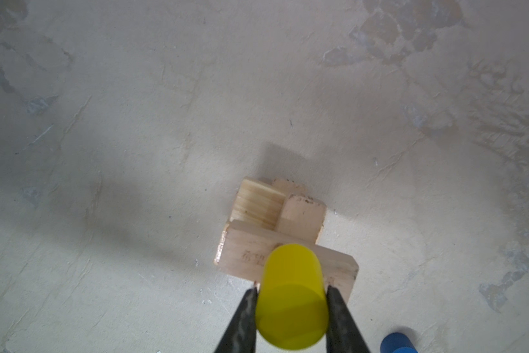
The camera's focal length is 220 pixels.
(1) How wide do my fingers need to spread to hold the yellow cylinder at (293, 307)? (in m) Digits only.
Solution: 0.026
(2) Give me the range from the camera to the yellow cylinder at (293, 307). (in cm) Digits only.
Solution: 8.5
